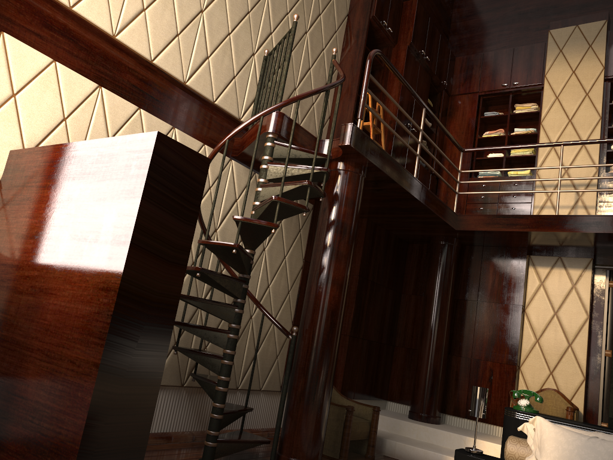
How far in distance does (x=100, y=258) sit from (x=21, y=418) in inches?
28.0

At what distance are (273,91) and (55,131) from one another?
1.62 meters

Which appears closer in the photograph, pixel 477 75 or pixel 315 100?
pixel 315 100

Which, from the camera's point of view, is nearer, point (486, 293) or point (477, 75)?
point (486, 293)

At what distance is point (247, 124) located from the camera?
3.34 metres

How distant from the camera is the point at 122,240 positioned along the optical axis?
2.06 metres

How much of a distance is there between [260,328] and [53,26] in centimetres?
236

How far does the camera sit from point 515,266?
18.3ft

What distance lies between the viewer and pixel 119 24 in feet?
11.0

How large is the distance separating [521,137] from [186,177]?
509cm

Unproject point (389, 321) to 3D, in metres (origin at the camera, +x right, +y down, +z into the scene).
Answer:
(0.93, 1.03, 5.97)

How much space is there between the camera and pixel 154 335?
2.13m

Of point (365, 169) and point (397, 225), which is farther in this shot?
point (397, 225)

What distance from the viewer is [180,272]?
2.24 meters

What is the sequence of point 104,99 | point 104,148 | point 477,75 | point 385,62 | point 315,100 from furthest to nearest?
point 477,75
point 315,100
point 385,62
point 104,99
point 104,148

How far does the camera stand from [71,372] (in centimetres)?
202

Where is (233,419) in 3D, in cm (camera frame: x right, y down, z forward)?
(-48, 126, 352)

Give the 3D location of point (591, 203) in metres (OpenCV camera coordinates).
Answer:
(2.91, -0.27, 5.42)

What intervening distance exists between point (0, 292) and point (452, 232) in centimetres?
420

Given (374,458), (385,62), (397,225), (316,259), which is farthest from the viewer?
(397,225)

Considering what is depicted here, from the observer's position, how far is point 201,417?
4.03 meters

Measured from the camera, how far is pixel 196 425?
3986 mm

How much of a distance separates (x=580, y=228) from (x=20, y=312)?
14.5 ft
